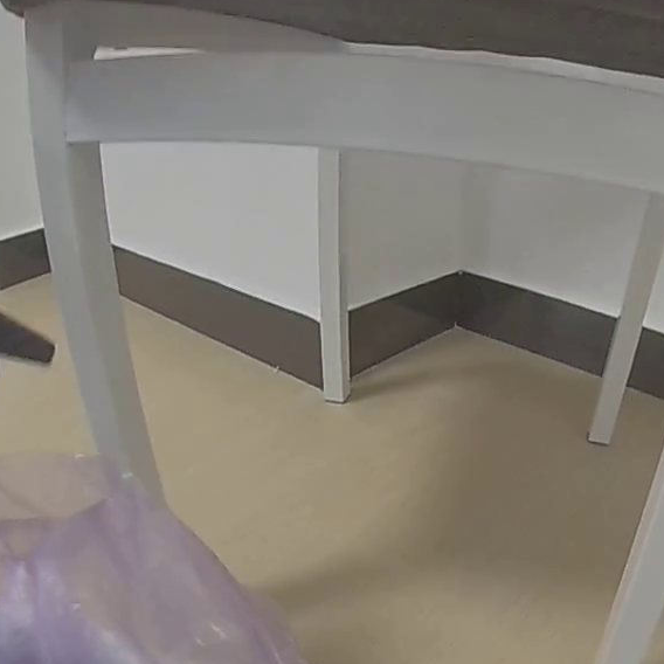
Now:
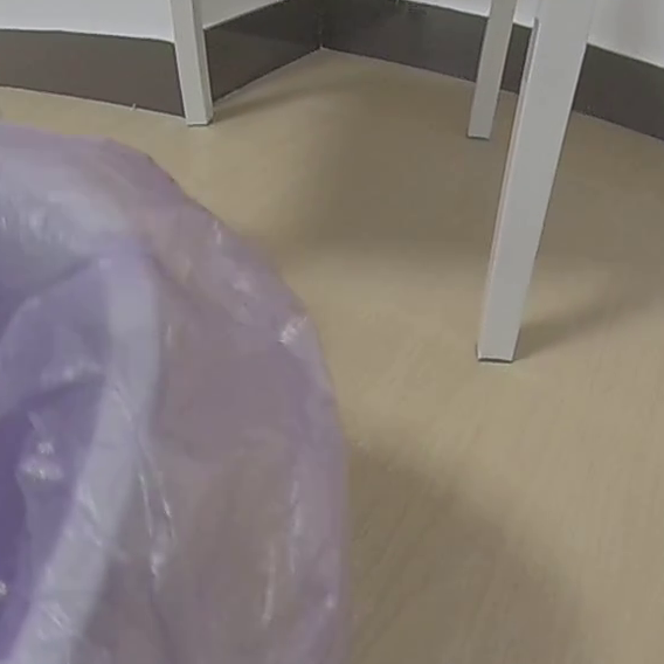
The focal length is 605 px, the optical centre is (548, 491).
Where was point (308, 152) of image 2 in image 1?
[435, 448]
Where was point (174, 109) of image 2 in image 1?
[314, 381]
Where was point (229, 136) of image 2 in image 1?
[363, 419]
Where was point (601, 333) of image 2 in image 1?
out of view
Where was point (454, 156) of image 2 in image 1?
[574, 463]
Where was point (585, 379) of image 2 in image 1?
out of view
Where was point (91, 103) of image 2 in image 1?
[238, 354]
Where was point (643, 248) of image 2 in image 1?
out of view
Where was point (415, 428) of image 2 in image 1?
out of view
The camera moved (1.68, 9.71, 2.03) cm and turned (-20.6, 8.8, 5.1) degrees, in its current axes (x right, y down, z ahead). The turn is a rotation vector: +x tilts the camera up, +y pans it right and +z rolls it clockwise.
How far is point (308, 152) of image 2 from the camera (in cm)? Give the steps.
In image 1: (435, 448)
Lens distortion: too large to triangulate
Depth by eye ≈ 56.6 cm
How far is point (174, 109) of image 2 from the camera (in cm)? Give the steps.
In image 1: (314, 381)
Lens distortion: too large to triangulate
Depth by eye ≈ 56.6 cm
